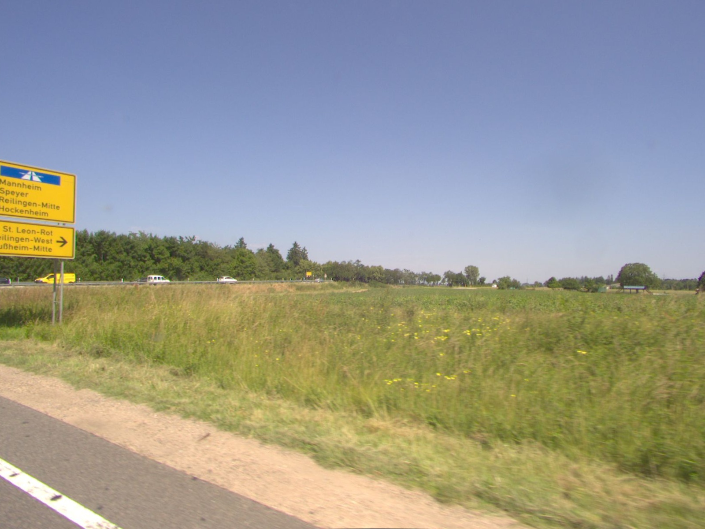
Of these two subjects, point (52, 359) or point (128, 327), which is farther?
point (128, 327)

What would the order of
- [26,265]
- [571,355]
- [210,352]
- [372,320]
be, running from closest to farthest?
[571,355] < [210,352] < [372,320] < [26,265]

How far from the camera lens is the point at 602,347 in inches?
272

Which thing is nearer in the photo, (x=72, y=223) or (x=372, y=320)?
(x=372, y=320)

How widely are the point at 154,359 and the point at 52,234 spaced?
6.85 meters

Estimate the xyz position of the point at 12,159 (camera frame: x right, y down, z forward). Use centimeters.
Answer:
(-880, -260, 1178)

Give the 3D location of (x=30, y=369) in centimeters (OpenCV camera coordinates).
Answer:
(-541, 170, 756)

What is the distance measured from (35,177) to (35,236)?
5.09 feet

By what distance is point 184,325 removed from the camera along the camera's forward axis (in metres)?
9.90

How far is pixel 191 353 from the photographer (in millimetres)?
7932

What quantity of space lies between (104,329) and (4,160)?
5.48 meters

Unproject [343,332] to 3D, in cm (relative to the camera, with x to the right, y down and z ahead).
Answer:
(-19, 140, 924)

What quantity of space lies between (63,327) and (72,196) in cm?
417

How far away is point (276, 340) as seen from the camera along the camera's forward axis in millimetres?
8168

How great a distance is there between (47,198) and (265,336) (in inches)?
330

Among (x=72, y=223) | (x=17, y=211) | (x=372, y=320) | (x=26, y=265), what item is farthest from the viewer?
(x=26, y=265)

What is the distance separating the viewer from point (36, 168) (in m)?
14.1

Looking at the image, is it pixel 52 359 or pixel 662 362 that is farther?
pixel 52 359

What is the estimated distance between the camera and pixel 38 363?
779cm

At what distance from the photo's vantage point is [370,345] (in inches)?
304

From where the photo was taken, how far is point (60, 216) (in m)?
12.8

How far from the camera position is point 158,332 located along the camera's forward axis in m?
9.26

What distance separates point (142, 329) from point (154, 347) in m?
0.98
